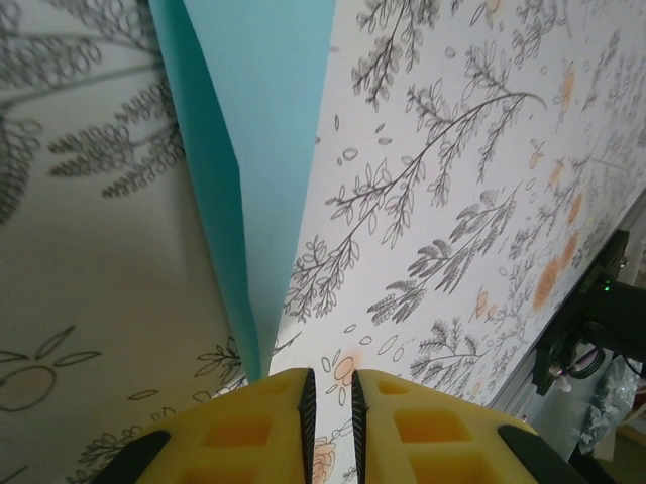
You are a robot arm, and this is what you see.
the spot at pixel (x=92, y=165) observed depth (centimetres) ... 6.3
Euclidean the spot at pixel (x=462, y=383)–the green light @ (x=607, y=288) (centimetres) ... 22.7
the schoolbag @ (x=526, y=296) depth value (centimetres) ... can't see any schoolbag
